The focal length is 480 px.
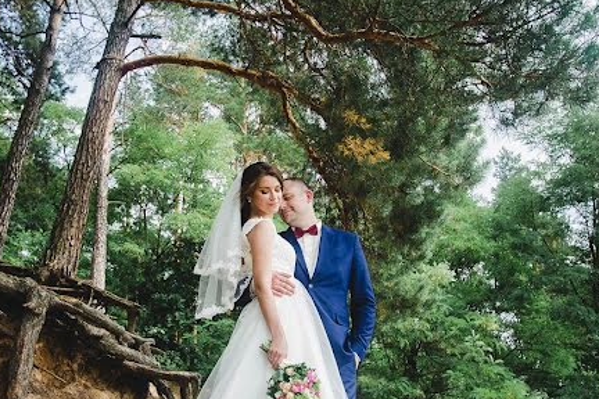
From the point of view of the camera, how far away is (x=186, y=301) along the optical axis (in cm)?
945

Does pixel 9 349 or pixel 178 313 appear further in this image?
pixel 178 313

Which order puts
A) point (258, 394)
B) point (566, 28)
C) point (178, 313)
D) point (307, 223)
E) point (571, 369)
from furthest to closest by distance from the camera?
point (571, 369), point (178, 313), point (566, 28), point (307, 223), point (258, 394)

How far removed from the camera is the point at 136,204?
1324 cm

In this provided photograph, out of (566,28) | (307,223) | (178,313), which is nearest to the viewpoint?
(307,223)

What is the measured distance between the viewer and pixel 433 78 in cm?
569

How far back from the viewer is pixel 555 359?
1225 centimetres

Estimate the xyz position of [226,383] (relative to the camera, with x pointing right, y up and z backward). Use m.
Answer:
(-0.38, -0.94, -2.41)

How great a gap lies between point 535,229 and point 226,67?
10.3m

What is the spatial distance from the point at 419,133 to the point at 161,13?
6.77 meters

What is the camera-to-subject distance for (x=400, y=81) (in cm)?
565

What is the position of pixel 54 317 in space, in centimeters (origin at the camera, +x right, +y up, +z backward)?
(-204, -99, -381)

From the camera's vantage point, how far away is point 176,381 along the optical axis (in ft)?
13.9

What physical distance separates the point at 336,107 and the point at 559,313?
372 inches

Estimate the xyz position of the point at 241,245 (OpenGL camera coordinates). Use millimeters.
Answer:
(-354, -281, -2841)

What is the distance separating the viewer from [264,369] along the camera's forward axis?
245 centimetres

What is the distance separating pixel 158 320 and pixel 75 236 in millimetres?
3702

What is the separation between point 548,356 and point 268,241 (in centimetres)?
1264

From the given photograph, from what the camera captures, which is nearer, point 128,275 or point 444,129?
point 444,129

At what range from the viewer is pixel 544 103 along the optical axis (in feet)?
18.8

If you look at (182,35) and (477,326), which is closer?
(182,35)

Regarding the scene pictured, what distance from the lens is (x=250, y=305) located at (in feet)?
8.83

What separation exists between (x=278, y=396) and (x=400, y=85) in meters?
4.24
